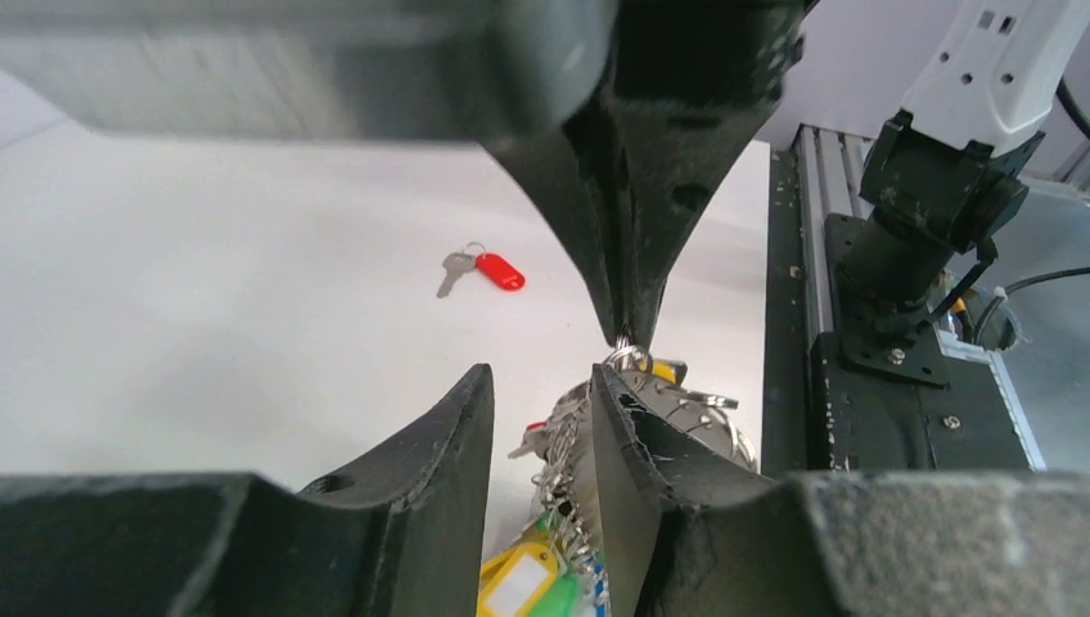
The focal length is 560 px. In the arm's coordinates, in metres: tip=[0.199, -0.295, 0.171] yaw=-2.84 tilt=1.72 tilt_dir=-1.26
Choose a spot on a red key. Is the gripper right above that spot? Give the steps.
Red key: at (494, 264)
Spot straight below the gripper: (541, 377)
Error right in the image ≈ -0.030 m
Error up in the image ≈ 0.250 m
Image right, in the arm's axes = (cos(yaw), sin(yaw)) = (cos(-2.84), sin(-2.84)) = (-0.955, -0.297)
Image up, in the arm's axes = (-sin(yaw), cos(yaw)) = (0.297, -0.955)
Move = error right · image right + error up · image up = -0.030 · (-0.955, -0.297) + 0.250 · (0.297, -0.955) = (0.103, -0.230) m
Goal = tip + move = (0.199, -0.295) + (0.103, -0.230) = (0.302, -0.525) m
Distance to move = √(0.103² + (-0.230)²) = 0.252 m
Lined up (within 0.02 m)? 0.252 ≥ 0.02, so no
